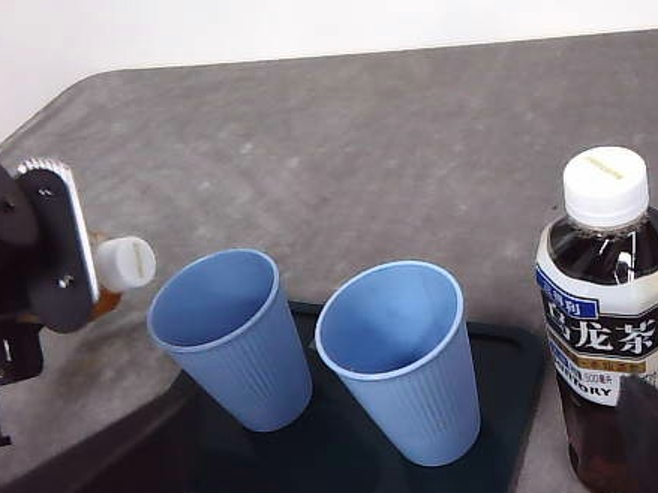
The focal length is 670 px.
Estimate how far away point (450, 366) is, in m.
0.349
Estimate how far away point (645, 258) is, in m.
0.257
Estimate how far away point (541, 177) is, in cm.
58.3
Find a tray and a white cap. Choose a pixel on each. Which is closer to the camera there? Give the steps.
Tray: at (327, 475), depth ≈ 41.8 cm
White cap: at (606, 180), depth ≈ 25.0 cm
Comparison: 25.0 < 41.8
Closer: white cap
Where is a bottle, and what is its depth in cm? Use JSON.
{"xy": [610, 261], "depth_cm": 25.8}
